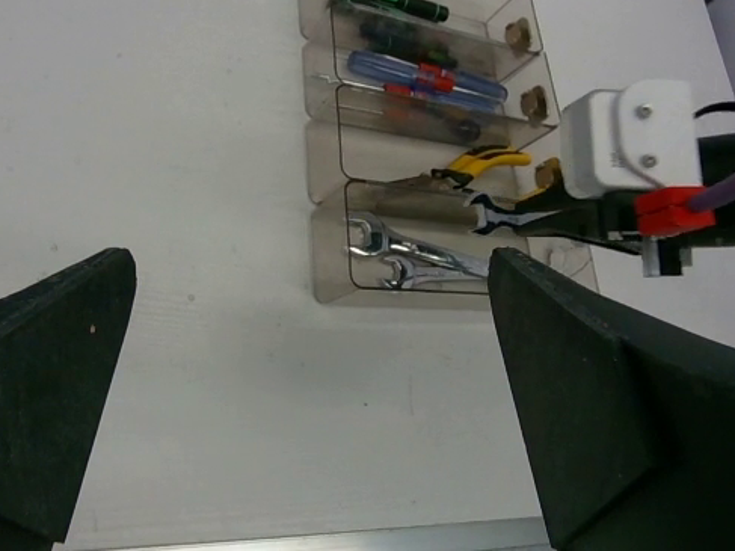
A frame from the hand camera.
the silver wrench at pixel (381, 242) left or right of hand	right
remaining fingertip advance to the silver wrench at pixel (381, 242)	19 cm
